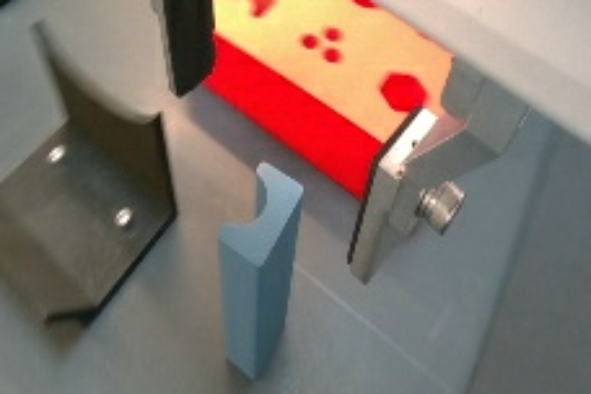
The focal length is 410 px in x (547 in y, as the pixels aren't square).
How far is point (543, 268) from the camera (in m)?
0.257
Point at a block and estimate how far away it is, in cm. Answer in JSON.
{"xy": [257, 257], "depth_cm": 16.6}
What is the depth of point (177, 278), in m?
0.277
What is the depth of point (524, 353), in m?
0.227
